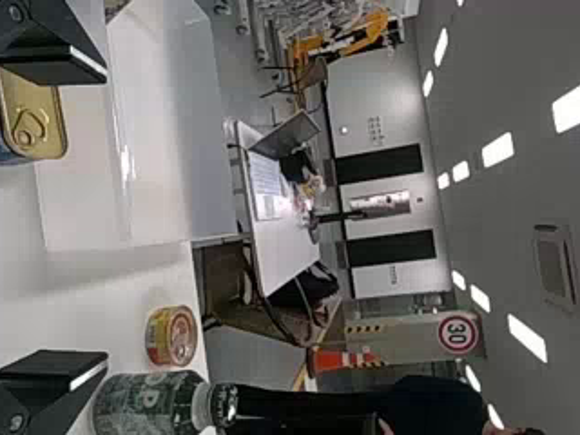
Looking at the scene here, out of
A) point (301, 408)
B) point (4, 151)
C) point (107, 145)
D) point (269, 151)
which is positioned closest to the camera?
point (4, 151)

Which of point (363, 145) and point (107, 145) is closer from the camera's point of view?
point (107, 145)

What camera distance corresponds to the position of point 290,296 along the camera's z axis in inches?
78.42

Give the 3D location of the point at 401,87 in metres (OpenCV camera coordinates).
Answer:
(1.970, -2.294, 6.918)

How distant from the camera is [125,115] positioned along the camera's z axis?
19.75 inches

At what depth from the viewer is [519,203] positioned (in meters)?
4.327

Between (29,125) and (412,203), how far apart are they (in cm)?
712.6

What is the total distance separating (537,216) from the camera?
12.913ft

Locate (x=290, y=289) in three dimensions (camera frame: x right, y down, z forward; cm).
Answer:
(0.5, 36.0, 198.5)

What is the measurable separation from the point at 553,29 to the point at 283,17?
10.316 feet

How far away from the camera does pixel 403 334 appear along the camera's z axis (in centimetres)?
741.6

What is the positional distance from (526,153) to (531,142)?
17.4cm

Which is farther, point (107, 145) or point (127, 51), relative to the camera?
point (127, 51)

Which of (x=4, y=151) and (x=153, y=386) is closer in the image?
(x=4, y=151)

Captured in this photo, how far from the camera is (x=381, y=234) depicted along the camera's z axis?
7.133 m

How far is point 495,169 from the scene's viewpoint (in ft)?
16.117

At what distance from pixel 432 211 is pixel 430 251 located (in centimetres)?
72.4

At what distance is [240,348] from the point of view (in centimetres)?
300.8

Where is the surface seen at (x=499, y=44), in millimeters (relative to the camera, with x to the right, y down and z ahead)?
(2311, -1914, 4288)

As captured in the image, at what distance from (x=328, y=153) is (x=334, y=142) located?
0.740 ft

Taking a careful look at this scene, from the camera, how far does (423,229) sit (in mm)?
7060

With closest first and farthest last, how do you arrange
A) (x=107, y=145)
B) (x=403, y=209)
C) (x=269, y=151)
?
(x=107, y=145)
(x=269, y=151)
(x=403, y=209)

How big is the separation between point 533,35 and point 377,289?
4.765m
